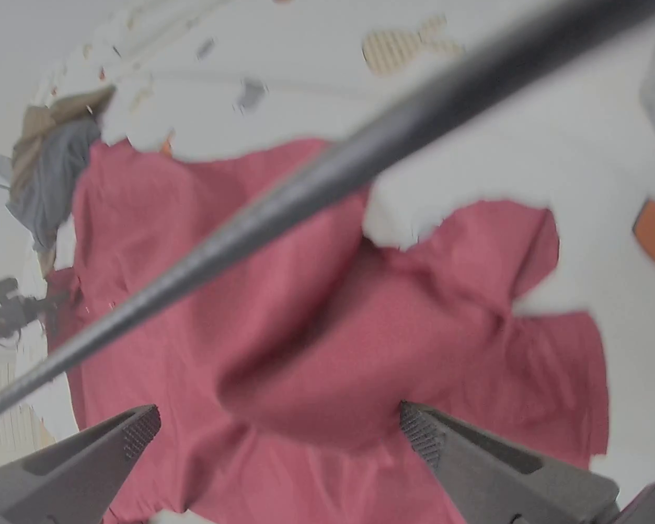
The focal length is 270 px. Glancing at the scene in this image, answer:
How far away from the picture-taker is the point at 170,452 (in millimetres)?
180

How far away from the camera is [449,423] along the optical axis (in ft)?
0.236

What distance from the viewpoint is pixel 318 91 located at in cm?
21.4

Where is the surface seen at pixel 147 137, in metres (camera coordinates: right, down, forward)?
(-0.260, -0.192, 0.329)

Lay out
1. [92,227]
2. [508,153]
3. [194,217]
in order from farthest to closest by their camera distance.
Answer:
[92,227] → [194,217] → [508,153]

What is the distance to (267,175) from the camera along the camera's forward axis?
0.706 feet

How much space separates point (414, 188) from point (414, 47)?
128 mm

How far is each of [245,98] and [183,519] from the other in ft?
1.461

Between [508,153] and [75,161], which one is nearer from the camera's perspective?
[508,153]

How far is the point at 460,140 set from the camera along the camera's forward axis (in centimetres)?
16.2

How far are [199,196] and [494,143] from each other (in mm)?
216

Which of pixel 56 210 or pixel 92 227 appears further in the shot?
pixel 56 210

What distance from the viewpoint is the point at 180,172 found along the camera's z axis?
0.699 feet

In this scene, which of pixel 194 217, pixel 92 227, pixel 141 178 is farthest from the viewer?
pixel 92 227

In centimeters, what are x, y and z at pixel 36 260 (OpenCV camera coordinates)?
(-86.1, -2.0, 52.8)

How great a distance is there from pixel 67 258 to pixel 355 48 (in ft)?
2.002

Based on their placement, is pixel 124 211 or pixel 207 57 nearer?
pixel 124 211

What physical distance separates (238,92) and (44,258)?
0.653 meters

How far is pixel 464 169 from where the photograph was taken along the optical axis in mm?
159

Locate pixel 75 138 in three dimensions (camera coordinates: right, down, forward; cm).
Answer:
(-51.3, -27.5, 39.0)

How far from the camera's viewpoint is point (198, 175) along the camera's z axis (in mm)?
215

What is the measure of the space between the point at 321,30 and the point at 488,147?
203 millimetres

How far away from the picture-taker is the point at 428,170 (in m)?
0.169
